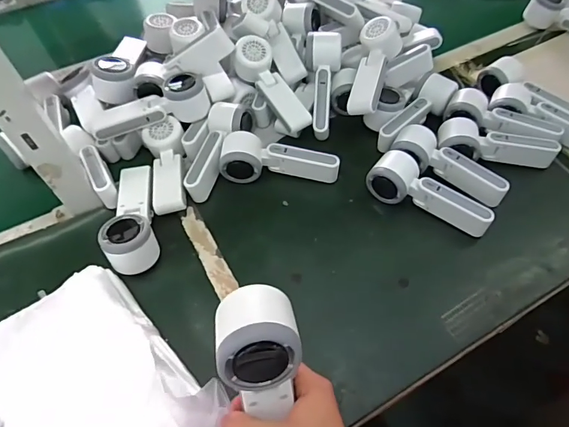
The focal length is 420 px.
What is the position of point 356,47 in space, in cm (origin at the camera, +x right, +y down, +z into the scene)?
(12.0, -27.4, 69.1)

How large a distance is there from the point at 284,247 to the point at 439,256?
0.660 feet

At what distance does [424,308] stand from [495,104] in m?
0.348

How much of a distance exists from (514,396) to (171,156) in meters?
1.008

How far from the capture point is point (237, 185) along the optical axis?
2.025 ft

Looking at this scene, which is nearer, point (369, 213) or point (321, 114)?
point (369, 213)

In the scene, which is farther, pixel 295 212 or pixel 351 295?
pixel 295 212

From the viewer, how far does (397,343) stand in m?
0.469

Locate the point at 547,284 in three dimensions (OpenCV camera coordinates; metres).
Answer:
(0.321, 0.087, 0.491)

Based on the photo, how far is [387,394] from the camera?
43.8 cm

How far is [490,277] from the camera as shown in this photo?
502 millimetres

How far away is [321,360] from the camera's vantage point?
1.552 feet

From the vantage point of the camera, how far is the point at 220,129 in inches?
25.10

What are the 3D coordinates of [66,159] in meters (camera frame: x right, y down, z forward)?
(-0.264, -0.066, 0.538)

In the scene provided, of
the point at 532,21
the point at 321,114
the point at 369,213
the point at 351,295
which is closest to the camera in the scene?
the point at 351,295

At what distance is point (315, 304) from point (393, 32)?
0.421m

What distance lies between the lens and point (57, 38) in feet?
3.468

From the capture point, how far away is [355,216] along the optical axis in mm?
572

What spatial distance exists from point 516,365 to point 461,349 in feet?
2.438

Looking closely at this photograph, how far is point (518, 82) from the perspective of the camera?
2.097ft

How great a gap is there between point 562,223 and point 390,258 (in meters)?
0.236

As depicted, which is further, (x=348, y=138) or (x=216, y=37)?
(x=348, y=138)

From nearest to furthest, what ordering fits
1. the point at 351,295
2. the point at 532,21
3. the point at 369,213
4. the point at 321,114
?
the point at 351,295
the point at 369,213
the point at 321,114
the point at 532,21
